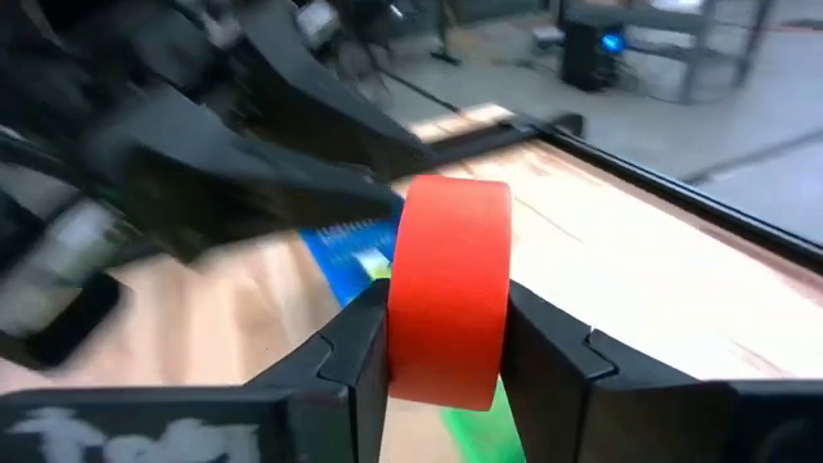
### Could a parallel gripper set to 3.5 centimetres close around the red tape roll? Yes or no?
Yes

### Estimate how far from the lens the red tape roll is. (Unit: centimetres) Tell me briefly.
About 8.9 centimetres from the camera.

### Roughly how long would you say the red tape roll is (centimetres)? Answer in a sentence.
I'd guess 5.3 centimetres.

